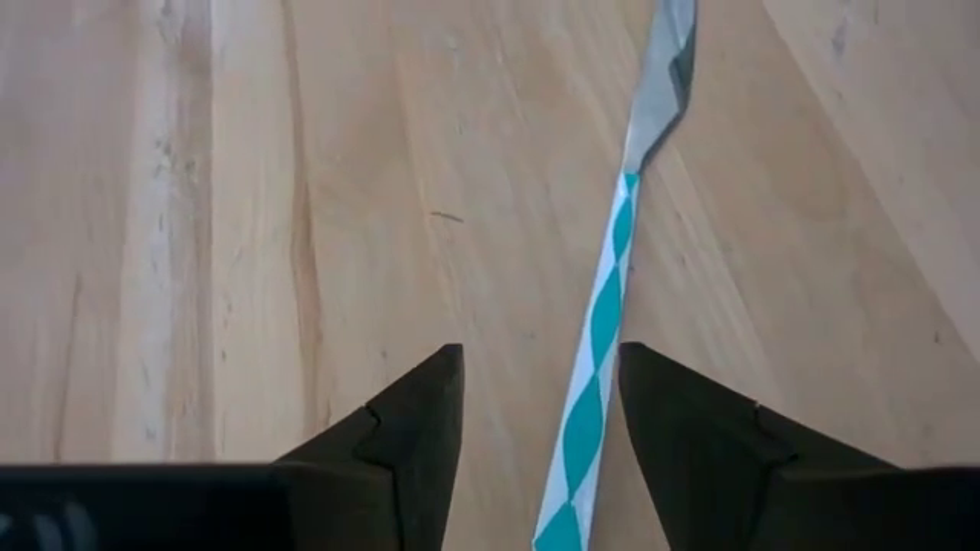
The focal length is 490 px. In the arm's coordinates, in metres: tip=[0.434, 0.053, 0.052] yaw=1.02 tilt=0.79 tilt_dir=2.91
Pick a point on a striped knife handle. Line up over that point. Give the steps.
Striped knife handle: pixel (590, 414)
Spot straight below the gripper: (569, 389)
Gap right in the image ≈ 0.006 m
Gap up in the image ≈ -0.007 m
Image right, in the arm's axes = (cos(yaw), sin(yaw)) = (cos(1.02), sin(1.02)) = (0.523, 0.852)
Image up, in the arm's axes = (-sin(yaw), cos(yaw)) = (-0.852, 0.523)
Move = gap right × image right + gap up × image up = 0.006 × (0.523, 0.852) + (-0.007) × (-0.852, 0.523) = (0.009, 0.001) m
Target = tip + move = (0.434, 0.053) + (0.009, 0.001) = (0.443, 0.054) m
Distance to move = √(0.009² + 0.001²) = 0.009 m
Lined up before moving (within 0.02 m)? 0.009 < 0.02, so yes
